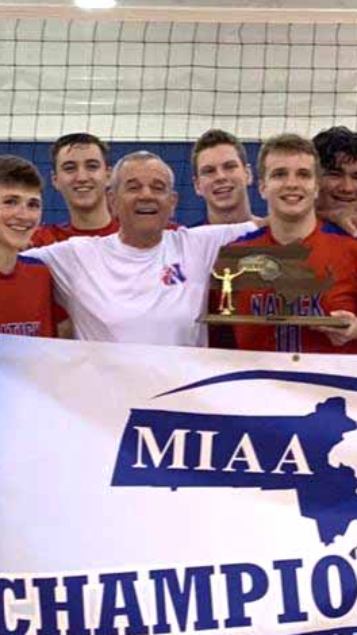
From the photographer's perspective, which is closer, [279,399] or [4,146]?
[279,399]

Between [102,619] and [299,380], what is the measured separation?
1000 mm

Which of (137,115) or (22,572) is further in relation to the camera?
(137,115)

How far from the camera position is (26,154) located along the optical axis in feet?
37.3

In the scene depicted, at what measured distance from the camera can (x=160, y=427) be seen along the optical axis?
12.5ft

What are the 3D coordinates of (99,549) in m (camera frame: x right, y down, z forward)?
(-0.25, 0.74, 3.74)

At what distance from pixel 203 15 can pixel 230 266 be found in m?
2.20

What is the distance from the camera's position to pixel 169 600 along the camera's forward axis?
12.2 feet

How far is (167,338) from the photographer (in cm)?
398

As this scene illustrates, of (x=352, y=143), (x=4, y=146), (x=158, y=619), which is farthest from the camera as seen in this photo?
(x=4, y=146)

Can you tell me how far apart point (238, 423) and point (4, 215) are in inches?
42.3

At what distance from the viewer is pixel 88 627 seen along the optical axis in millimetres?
3706

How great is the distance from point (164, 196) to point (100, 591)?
4.43 feet

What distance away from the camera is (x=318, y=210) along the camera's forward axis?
4.53 meters

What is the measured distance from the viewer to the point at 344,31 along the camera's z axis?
12778 millimetres

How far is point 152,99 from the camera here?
1313 cm

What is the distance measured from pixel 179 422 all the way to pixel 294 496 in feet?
1.47

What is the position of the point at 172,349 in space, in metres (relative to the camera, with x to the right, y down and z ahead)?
(-0.02, 0.10, 3.84)

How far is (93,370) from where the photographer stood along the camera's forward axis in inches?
151

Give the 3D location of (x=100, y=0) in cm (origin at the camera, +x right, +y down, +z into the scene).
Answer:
(-89, -363, 1336)

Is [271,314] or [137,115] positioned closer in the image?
[271,314]

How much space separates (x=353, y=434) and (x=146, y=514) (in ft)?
2.40

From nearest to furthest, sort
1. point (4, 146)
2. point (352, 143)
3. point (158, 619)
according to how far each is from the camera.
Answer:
point (158, 619), point (352, 143), point (4, 146)
